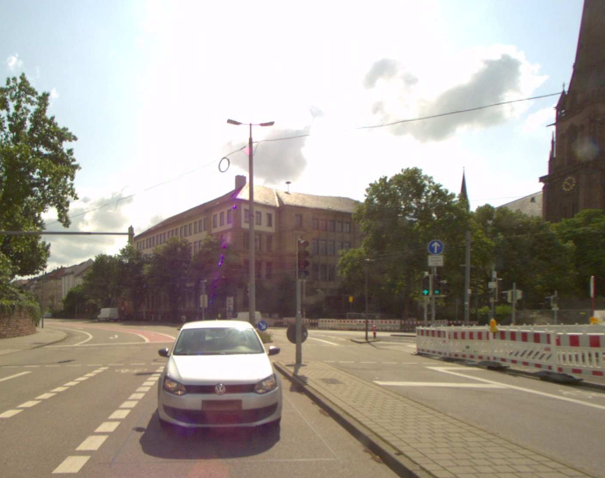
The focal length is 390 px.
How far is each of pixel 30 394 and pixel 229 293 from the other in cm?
4626

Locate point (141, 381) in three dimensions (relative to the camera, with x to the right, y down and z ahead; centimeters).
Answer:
(-397, 347, 873)

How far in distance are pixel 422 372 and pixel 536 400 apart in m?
3.65

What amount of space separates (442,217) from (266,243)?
989 inches

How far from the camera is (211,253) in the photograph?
53.8 meters

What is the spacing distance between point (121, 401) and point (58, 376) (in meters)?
4.35

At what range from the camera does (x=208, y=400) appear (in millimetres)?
4255

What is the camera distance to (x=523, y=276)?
57.0 metres

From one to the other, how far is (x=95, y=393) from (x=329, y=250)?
66395 millimetres

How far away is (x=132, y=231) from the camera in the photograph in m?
17.9

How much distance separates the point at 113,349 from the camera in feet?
57.6

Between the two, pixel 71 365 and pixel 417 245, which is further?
pixel 417 245

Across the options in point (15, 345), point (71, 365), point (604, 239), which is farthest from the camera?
point (604, 239)

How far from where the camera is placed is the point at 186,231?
73.8 m

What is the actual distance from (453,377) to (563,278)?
57.9m

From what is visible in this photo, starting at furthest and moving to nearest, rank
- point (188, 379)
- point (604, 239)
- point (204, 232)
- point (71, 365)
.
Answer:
point (604, 239), point (204, 232), point (71, 365), point (188, 379)

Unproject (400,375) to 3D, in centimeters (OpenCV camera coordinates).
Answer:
(261, 378, 1134)

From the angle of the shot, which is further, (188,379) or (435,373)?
(435,373)

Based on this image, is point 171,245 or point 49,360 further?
point 171,245

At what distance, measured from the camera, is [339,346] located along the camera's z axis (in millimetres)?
20811

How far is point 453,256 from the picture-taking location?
53946 mm

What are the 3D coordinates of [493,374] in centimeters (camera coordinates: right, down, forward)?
(521, 391, 1220)

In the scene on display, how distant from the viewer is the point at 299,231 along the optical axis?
227 feet
